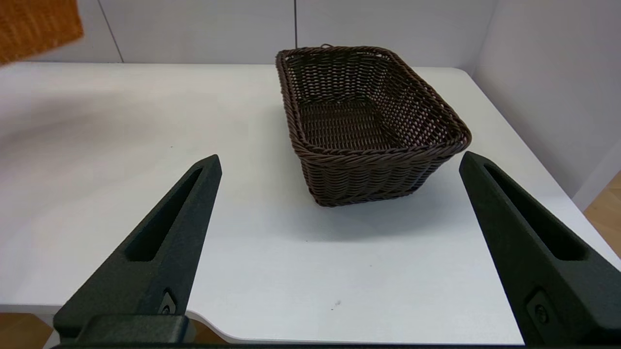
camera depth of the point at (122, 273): 0.073 m
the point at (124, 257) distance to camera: 0.079 m
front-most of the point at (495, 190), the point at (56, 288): The point at (495, 190)
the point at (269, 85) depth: 0.695 m
